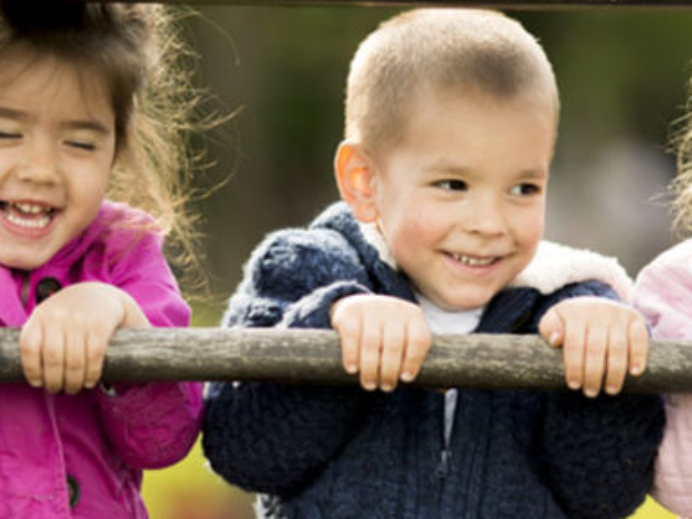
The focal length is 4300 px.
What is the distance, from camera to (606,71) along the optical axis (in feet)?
70.6

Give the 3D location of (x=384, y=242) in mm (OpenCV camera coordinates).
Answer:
(52, -23, 5755)

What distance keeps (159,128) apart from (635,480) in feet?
3.33

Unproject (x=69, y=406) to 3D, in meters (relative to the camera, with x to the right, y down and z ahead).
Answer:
(-0.36, 0.19, 5.68)

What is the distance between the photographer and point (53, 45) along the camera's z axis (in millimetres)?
5672

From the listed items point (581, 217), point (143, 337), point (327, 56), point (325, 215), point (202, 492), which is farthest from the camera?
point (581, 217)

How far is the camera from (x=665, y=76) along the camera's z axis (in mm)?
22099

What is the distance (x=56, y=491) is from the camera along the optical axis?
5547mm

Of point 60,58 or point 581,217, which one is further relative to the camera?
point 581,217

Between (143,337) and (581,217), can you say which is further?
(581,217)

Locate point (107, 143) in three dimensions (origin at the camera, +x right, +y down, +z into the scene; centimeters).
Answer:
(-32, -15, 574)

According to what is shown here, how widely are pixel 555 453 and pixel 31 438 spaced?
0.69 meters

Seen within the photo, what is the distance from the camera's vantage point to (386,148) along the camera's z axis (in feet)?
18.6

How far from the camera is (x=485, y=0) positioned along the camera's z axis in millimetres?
4966

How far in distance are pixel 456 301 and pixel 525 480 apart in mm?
264

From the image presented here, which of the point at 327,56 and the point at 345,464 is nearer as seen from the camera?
the point at 345,464

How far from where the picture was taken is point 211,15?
21257mm

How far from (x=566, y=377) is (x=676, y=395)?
0.58 meters

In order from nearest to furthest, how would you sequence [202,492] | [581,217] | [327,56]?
[327,56]
[202,492]
[581,217]

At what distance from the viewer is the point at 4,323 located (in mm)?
5560

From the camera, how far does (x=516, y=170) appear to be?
5536 millimetres

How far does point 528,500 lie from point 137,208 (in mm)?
855

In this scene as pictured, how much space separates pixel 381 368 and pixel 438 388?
0.21 m
